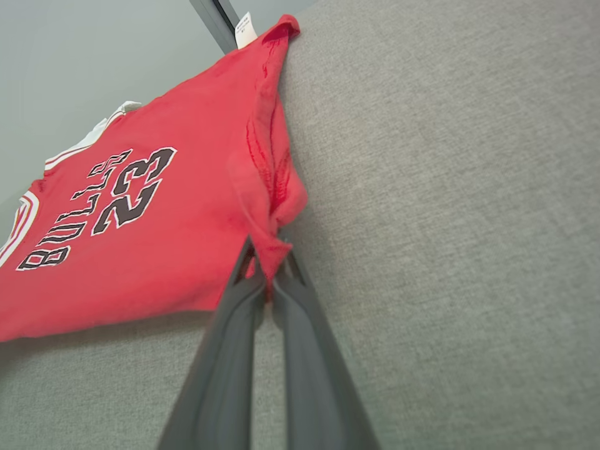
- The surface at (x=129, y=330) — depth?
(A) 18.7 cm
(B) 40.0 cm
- (A) 18.7 cm
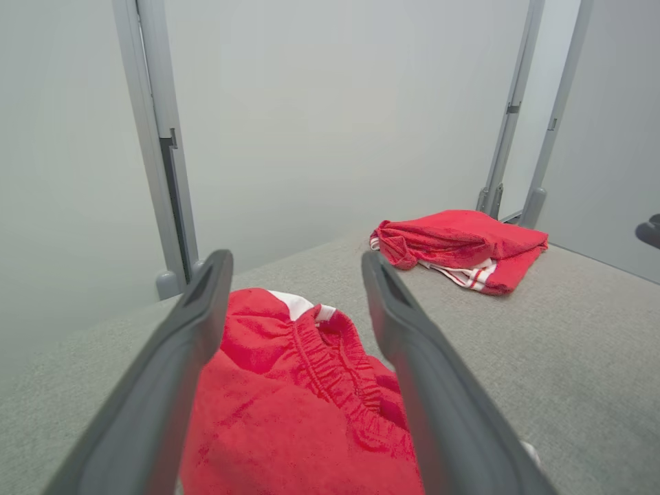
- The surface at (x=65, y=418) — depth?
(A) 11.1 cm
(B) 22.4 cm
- (B) 22.4 cm
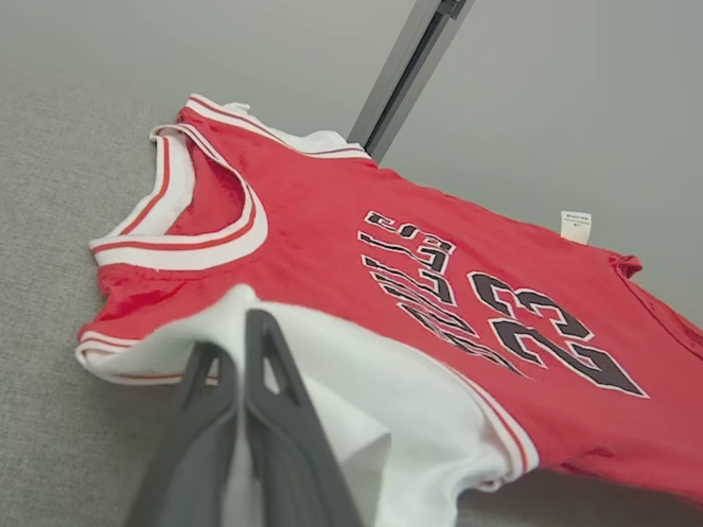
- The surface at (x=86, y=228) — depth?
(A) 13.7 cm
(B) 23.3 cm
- (B) 23.3 cm
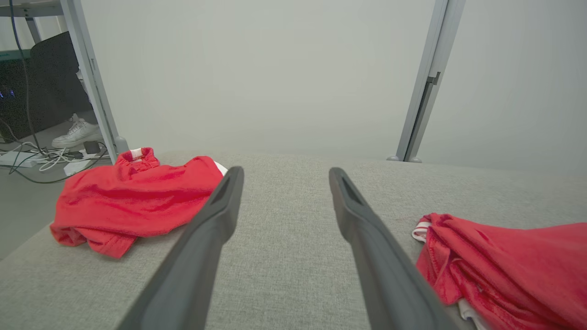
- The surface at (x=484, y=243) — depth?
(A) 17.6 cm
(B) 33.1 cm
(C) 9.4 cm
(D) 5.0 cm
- (A) 17.6 cm
